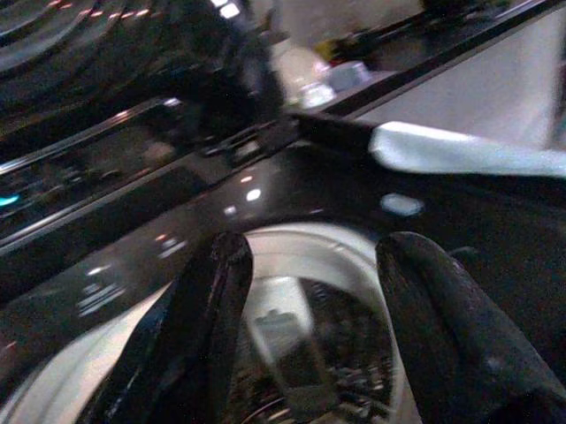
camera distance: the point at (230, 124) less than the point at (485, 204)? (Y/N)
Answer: N.
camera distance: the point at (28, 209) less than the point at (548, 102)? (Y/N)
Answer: Y.
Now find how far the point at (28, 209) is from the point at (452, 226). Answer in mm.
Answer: It's about 387 mm.
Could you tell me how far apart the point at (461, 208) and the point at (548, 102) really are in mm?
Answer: I'd say 1172 mm.
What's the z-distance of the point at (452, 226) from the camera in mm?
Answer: 314 mm.
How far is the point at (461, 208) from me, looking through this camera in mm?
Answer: Looks like 314 mm.
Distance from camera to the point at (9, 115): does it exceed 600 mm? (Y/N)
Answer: N.
